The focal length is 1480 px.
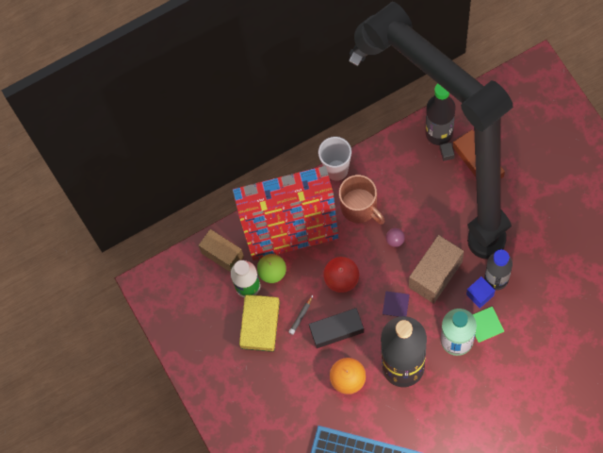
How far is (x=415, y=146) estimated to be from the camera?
3200 mm

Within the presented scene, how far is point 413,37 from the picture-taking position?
2.643 m

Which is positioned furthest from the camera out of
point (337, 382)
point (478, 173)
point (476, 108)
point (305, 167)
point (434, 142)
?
point (305, 167)

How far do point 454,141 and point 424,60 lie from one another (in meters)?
0.571

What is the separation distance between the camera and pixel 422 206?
315.6cm

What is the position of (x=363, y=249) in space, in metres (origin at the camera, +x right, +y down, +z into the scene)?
(0.131, 0.049, 3.134)

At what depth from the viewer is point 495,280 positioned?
3027 millimetres

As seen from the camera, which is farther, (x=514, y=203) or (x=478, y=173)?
(x=514, y=203)

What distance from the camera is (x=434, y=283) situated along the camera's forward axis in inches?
118.76

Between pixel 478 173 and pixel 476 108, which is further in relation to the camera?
pixel 478 173

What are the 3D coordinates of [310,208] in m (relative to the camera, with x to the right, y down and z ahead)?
(0.018, -0.036, 2.921)

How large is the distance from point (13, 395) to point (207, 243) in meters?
0.918

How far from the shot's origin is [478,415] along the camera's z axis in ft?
9.864

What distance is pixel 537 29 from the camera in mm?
3968

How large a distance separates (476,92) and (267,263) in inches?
28.56

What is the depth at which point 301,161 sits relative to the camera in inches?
153.09

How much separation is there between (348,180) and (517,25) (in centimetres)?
108.9
